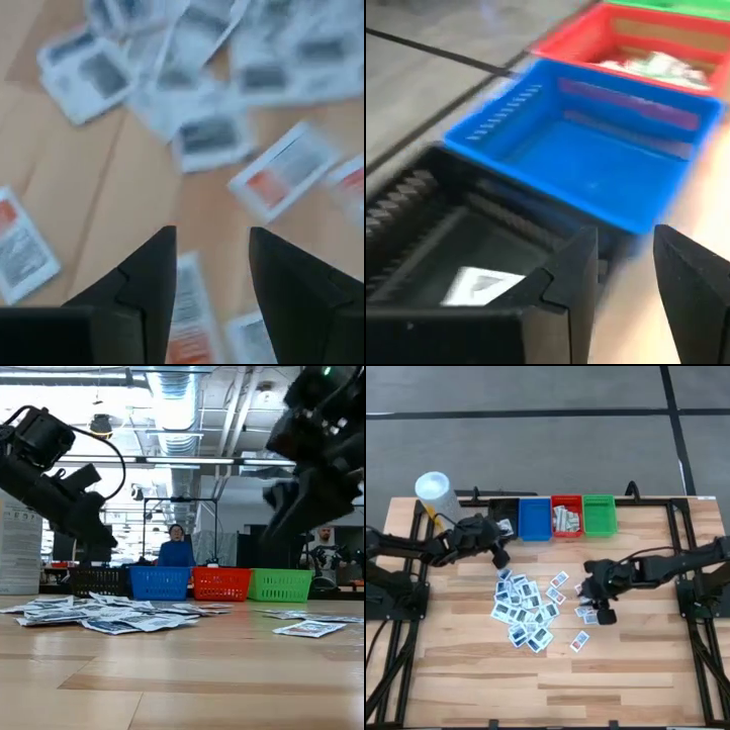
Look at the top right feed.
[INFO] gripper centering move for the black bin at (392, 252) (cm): left: 14, down: 6
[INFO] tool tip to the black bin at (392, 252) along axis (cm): 9
